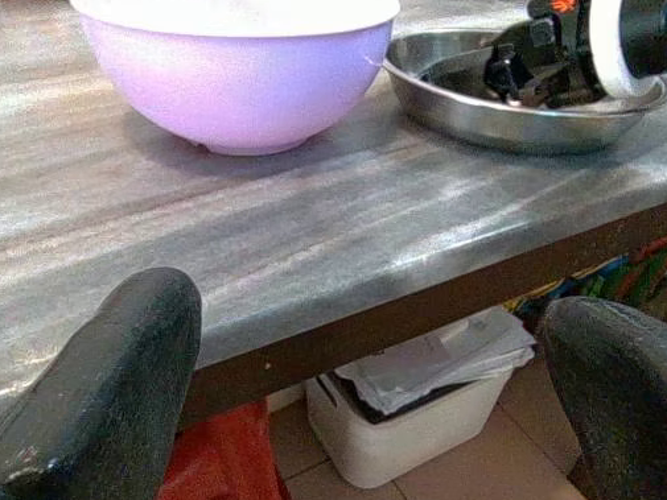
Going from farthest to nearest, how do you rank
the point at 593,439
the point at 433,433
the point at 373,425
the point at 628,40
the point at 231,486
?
the point at 433,433 → the point at 373,425 → the point at 231,486 → the point at 628,40 → the point at 593,439

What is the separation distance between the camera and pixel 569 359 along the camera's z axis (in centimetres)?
9.1

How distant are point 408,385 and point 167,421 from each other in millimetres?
702

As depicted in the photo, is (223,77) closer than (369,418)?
Yes

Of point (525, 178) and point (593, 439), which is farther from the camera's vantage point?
point (525, 178)

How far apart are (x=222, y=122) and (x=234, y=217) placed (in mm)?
43

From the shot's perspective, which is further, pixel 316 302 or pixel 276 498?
pixel 276 498

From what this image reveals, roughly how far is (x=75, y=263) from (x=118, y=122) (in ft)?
0.42

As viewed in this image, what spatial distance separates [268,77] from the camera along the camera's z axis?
209mm

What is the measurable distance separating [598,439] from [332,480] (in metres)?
0.90

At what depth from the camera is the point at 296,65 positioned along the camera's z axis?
209 millimetres

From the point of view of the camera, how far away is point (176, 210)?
21.7cm

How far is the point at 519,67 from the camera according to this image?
11.29 inches

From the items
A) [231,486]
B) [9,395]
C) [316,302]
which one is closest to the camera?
[9,395]

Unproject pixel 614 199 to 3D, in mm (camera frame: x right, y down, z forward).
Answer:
(131, -23, 249)

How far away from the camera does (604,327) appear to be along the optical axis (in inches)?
3.28

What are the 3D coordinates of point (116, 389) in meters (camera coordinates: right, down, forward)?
(-0.026, 0.017, 0.064)

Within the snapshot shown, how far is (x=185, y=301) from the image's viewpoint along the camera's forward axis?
0.09 m

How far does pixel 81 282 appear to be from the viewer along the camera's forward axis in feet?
0.58

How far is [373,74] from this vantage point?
244 millimetres

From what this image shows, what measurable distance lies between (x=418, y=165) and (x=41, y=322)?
0.17 metres

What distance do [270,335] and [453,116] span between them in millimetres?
152

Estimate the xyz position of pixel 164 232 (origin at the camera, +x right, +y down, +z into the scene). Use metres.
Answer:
(-0.064, -0.006, 0.203)
